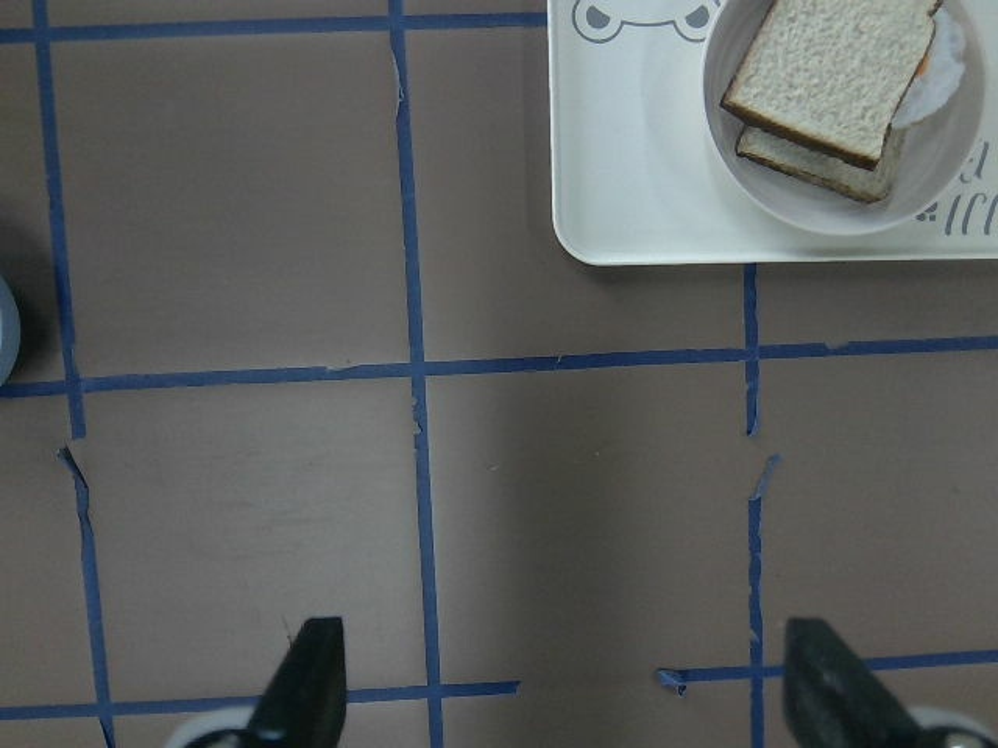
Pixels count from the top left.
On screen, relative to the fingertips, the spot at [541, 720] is lower.
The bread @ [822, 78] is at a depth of 47.1 cm.
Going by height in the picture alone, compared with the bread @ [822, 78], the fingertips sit lower.
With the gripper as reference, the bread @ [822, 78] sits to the right.
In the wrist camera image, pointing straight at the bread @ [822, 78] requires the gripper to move up.
